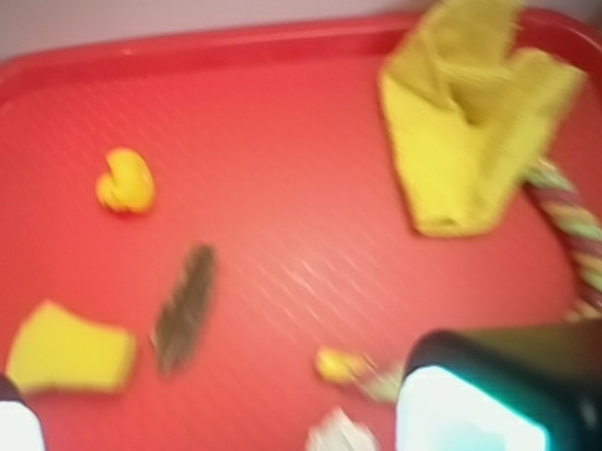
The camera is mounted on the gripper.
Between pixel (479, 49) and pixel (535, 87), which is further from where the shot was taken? Pixel (479, 49)
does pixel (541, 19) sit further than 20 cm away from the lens Yes
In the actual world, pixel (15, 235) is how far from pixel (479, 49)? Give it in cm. 28.6 cm
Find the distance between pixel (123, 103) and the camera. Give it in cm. 27.8 cm
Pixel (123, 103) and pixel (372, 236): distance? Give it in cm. 16.5 cm
